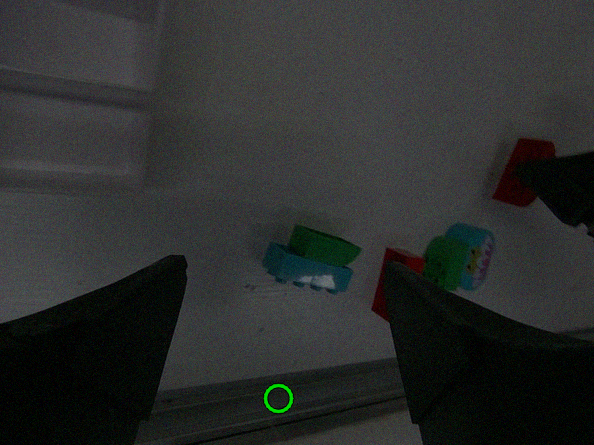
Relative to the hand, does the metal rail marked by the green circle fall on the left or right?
left

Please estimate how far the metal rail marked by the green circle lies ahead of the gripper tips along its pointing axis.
7mm

